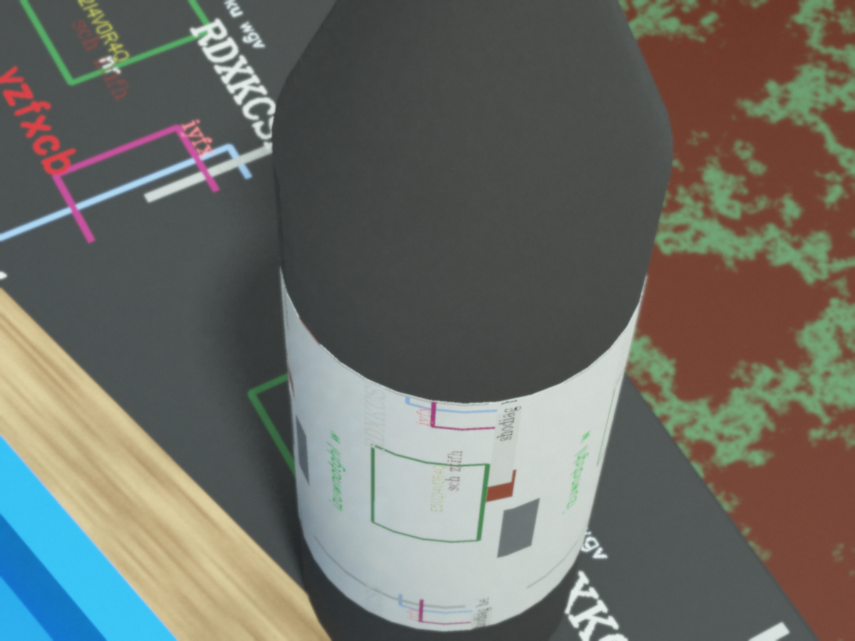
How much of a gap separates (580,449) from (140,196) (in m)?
0.23

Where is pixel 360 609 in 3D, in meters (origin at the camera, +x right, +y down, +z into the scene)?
(-0.017, 0.073, 0.425)

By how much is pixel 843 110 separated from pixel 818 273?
0.21 metres

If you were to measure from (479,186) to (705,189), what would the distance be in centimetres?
136.4

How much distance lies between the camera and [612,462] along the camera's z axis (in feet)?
1.62

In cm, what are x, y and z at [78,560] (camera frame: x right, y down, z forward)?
(-8.0, 5.5, 38.9)

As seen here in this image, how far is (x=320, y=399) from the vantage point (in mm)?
353

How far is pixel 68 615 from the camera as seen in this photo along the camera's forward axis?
405 mm

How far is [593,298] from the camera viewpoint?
0.31 m

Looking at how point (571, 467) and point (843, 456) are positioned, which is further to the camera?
point (843, 456)

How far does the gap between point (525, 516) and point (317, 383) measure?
6.0cm

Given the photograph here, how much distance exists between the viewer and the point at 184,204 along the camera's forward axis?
0.54 meters

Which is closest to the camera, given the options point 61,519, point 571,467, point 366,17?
point 366,17

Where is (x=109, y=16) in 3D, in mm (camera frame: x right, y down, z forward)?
(-110, -106, 586)

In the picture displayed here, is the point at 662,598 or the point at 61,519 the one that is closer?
the point at 61,519

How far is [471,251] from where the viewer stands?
293 mm

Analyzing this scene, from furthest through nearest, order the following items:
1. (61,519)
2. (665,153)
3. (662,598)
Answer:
(662,598)
(61,519)
(665,153)

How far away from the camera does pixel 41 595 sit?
0.42 meters

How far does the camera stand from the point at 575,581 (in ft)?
1.55

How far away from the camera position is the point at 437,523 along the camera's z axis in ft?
1.22

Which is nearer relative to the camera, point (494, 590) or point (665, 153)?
point (665, 153)

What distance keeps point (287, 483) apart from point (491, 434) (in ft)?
0.52

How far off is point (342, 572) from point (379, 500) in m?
0.05
